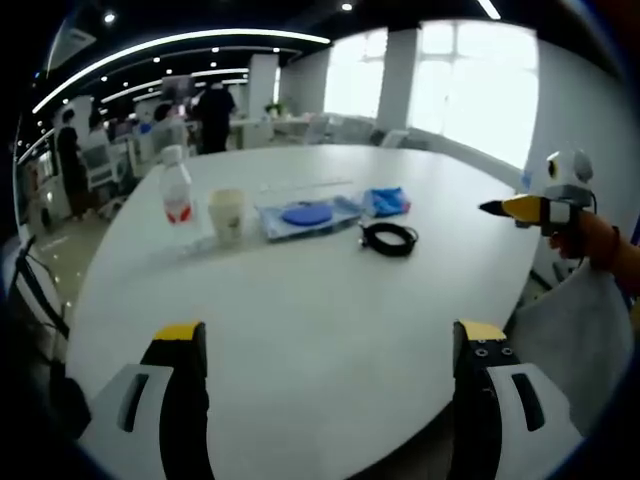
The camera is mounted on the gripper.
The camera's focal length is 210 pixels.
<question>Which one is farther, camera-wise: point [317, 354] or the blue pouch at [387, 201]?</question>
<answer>the blue pouch at [387, 201]</answer>
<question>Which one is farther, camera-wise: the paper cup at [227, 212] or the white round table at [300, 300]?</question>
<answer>the paper cup</answer>
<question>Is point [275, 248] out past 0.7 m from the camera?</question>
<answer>nope</answer>
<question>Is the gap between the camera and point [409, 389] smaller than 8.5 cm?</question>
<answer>nope</answer>
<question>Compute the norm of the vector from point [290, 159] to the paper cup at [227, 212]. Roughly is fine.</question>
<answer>approx. 61 cm</answer>
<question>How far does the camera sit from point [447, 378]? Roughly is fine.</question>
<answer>approx. 17 cm</answer>
